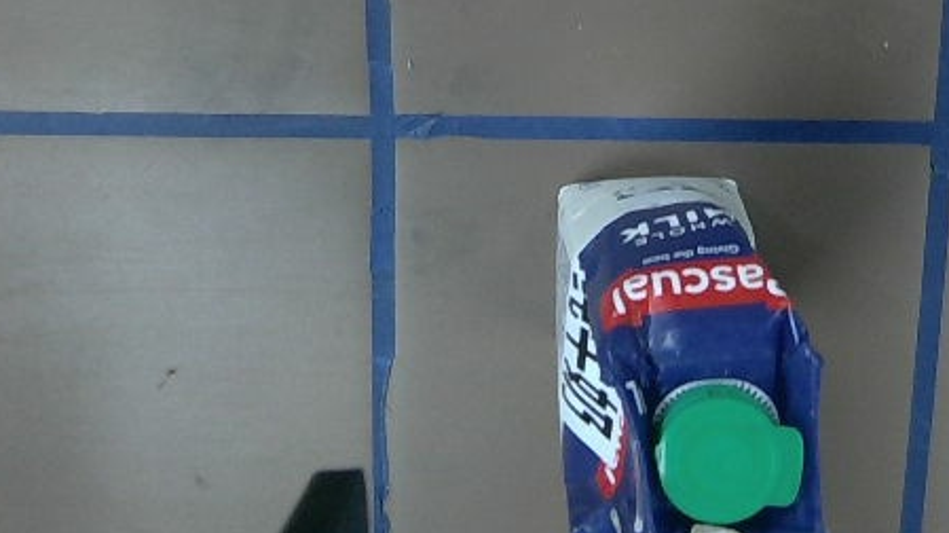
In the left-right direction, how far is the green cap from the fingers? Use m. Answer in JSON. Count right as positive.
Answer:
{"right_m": 0.022}
